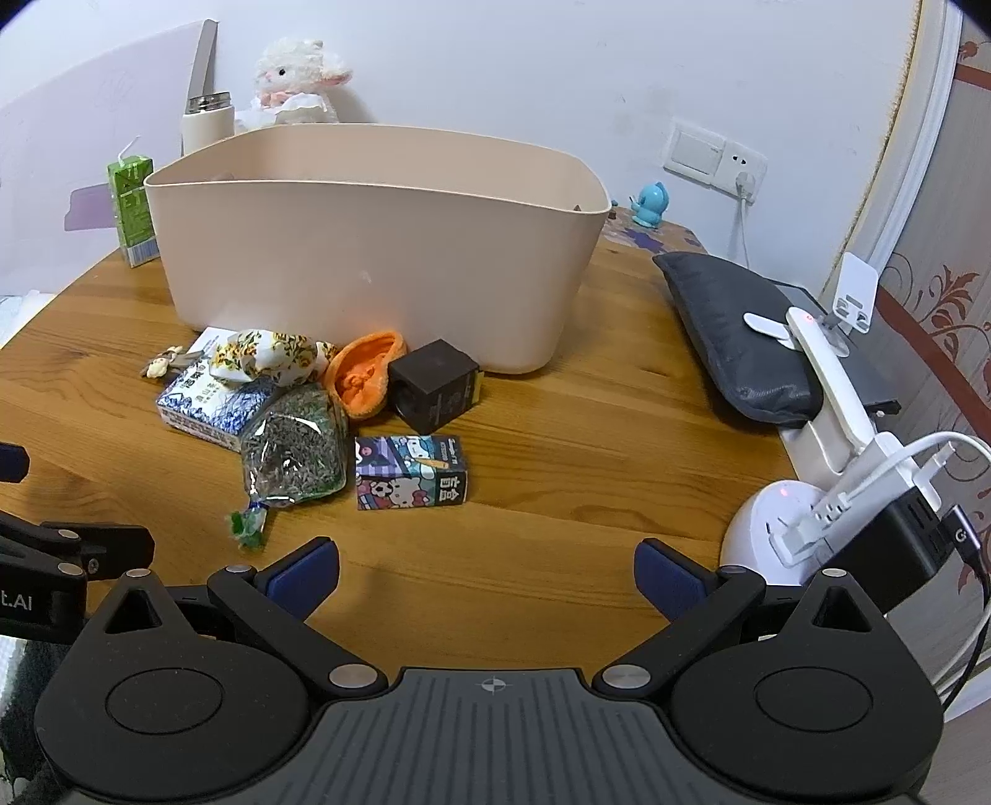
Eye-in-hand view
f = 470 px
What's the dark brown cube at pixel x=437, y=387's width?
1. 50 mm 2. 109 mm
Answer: 1
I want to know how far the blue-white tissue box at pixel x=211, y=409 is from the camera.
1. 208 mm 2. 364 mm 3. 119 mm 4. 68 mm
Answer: 1
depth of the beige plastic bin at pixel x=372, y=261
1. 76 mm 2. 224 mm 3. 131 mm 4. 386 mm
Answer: 2
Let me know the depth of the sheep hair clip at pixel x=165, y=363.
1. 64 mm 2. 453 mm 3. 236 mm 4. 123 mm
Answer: 3
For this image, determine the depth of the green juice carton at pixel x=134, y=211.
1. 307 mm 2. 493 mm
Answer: 1
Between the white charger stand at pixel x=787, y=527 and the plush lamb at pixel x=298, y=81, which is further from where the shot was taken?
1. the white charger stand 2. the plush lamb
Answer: 2
